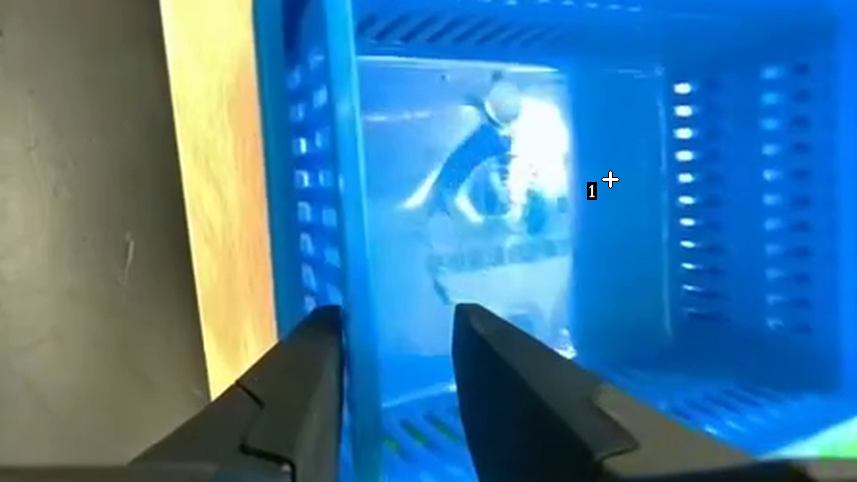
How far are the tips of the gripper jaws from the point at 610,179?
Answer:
6.2 inches
